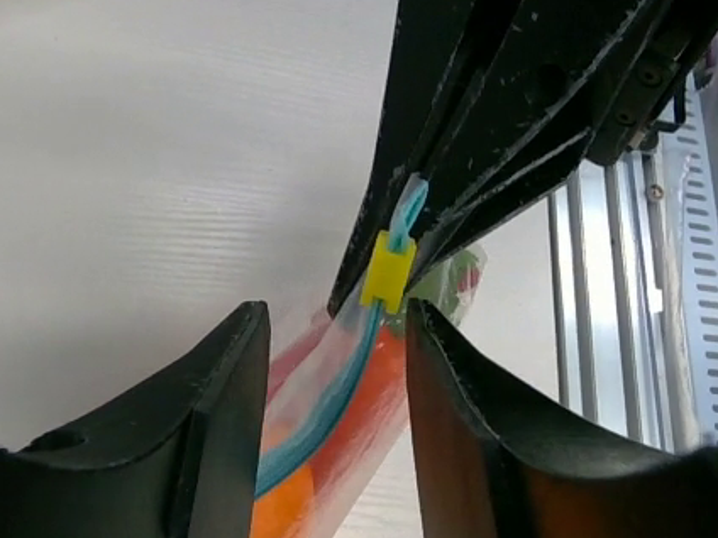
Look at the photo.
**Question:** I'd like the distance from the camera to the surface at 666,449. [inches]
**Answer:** 16.0 inches.

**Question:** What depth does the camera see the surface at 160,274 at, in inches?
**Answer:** 13.2 inches.

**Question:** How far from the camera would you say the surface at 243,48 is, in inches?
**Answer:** 15.0 inches.

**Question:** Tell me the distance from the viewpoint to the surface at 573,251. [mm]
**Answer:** 424 millimeters.

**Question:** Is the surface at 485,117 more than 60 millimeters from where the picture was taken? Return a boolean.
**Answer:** True

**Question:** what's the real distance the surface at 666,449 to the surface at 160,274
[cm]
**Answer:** 31.1 centimeters.

